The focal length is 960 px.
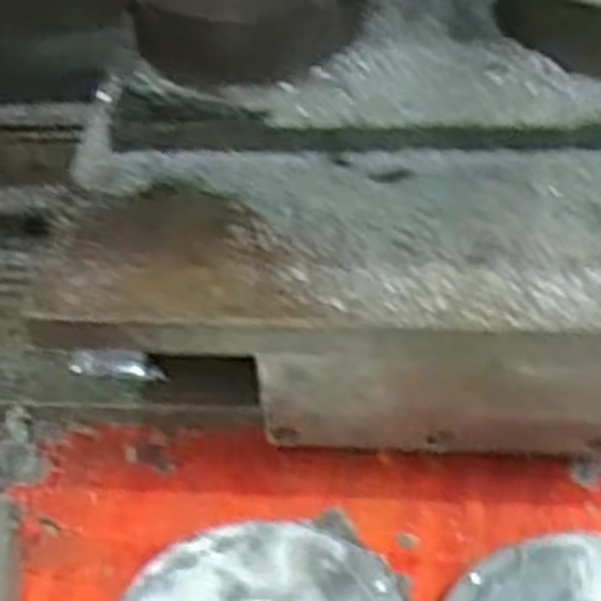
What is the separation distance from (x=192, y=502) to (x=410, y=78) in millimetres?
241

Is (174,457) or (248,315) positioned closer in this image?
(248,315)

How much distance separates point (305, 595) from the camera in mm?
442

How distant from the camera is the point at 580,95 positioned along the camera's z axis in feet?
1.39

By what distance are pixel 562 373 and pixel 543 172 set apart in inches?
3.70

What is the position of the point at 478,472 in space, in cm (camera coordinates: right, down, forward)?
(9.4, 9.1, 50.5)

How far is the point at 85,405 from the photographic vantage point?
0.54 metres

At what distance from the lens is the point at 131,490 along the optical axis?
508 mm

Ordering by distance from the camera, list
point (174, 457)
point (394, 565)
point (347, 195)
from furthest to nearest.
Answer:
1. point (174, 457)
2. point (394, 565)
3. point (347, 195)

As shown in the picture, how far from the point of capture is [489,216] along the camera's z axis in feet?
1.31

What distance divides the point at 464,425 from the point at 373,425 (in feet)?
0.15

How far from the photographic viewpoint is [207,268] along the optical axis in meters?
0.39

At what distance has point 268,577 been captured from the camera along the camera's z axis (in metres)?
0.45

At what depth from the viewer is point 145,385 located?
540 mm

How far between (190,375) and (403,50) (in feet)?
0.69

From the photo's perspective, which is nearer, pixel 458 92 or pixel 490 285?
pixel 490 285

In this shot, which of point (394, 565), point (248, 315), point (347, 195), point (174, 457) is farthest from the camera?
point (174, 457)

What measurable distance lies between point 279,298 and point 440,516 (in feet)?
0.58

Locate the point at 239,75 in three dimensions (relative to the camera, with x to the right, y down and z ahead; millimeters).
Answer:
(-28, -102, 446)

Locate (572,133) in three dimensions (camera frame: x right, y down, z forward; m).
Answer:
(0.116, -0.071, 0.421)

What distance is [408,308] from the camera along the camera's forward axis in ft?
1.22

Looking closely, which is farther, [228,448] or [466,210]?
[228,448]

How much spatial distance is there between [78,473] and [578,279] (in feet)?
0.95
